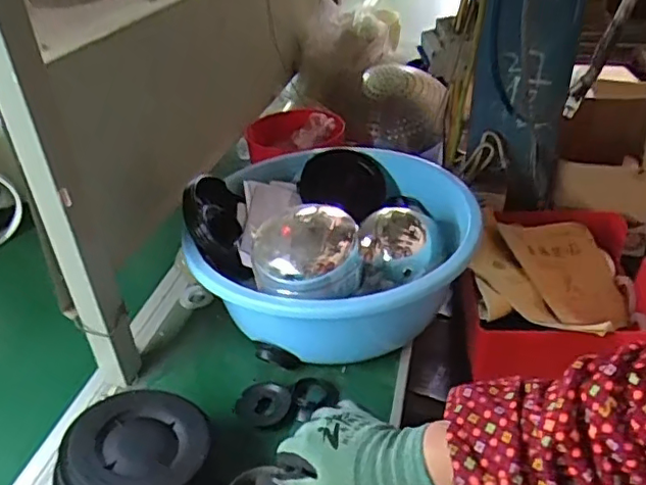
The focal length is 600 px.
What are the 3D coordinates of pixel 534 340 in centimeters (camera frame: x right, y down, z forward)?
(28.0, 13.0, 79.0)

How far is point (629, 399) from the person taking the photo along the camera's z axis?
1.291ft

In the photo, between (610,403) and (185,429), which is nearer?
(610,403)

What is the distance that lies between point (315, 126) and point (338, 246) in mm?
621

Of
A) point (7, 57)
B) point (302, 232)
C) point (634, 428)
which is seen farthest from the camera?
point (302, 232)

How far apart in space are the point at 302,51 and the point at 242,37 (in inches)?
14.74

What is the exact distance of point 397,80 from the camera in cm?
172.7

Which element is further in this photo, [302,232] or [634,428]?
[302,232]

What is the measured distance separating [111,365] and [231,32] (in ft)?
2.764

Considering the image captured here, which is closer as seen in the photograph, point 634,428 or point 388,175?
point 634,428

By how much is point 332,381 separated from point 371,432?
208mm

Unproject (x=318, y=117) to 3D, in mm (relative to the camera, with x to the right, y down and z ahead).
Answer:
(-9, -268, 1287)

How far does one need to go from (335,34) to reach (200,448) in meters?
1.402

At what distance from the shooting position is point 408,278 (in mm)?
743

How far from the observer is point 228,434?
66.3cm

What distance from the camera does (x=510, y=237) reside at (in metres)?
1.010

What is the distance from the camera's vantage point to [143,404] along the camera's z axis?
2.025 feet

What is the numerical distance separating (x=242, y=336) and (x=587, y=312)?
1.874 feet

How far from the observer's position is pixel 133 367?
2.450ft

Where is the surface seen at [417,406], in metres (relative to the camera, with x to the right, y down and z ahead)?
(0.136, 0.234, 0.853)

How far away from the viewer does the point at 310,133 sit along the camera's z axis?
122.3cm

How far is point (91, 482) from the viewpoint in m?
0.528

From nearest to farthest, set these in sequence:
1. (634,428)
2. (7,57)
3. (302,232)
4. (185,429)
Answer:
(634,428) < (7,57) < (185,429) < (302,232)
